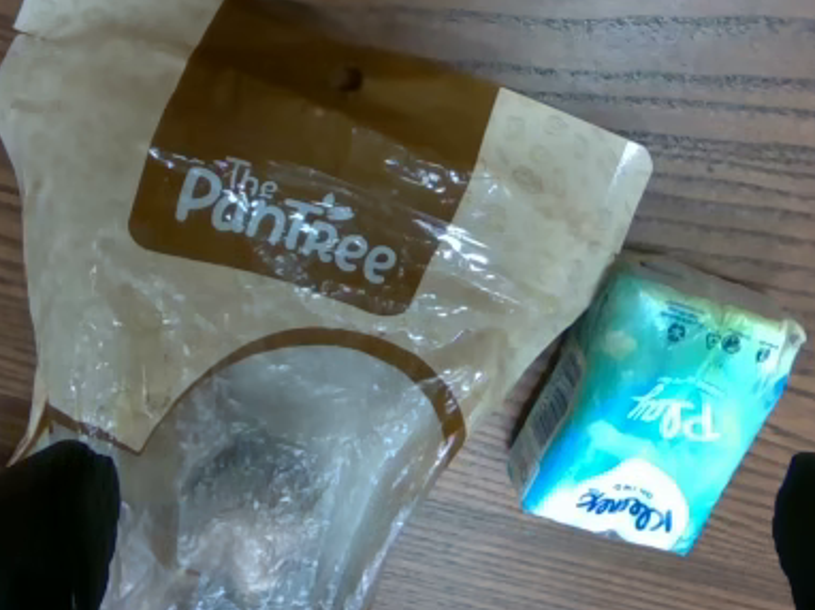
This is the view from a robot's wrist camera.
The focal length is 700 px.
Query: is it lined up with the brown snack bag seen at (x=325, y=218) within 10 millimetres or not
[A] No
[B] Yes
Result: A
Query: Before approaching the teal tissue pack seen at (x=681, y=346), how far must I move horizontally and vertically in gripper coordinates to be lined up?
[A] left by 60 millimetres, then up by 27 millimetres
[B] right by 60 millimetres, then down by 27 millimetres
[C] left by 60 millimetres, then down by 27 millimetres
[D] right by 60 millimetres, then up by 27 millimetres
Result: B
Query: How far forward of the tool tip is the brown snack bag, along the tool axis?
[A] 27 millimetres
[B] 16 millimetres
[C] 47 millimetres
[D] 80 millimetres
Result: D
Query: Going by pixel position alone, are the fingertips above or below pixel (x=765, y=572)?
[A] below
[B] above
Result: B
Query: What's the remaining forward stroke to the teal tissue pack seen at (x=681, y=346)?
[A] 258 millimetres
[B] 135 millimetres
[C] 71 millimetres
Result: C
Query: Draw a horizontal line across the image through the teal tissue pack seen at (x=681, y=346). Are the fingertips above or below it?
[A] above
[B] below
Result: B
